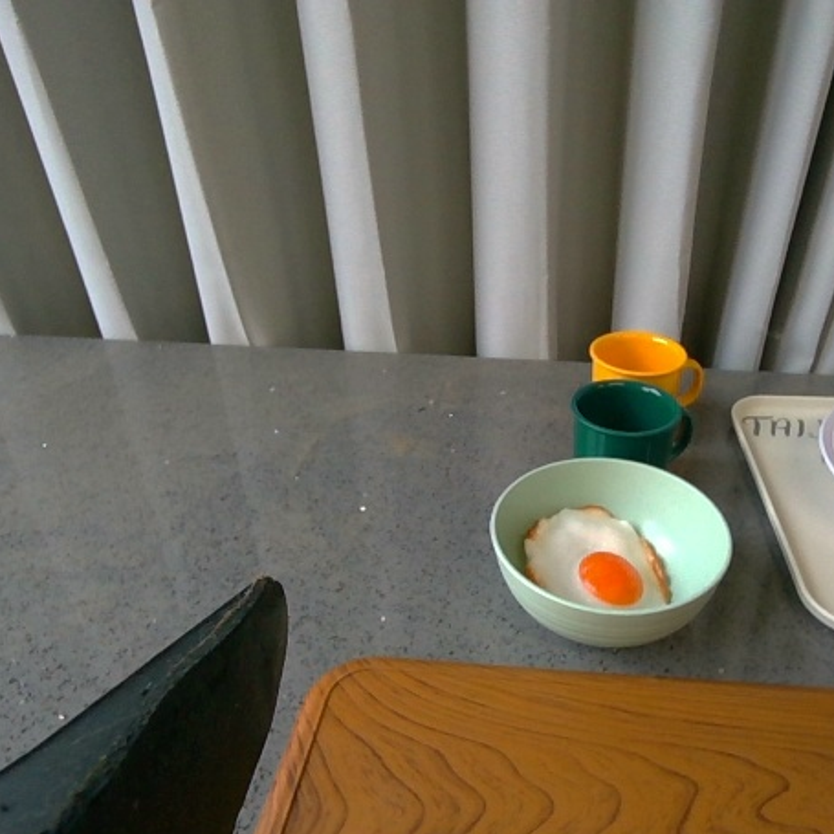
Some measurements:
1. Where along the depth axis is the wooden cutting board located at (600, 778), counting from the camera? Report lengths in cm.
31.8 cm.
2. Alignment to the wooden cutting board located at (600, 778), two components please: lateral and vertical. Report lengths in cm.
Translate 3.2 cm to the right and 21.4 cm down.
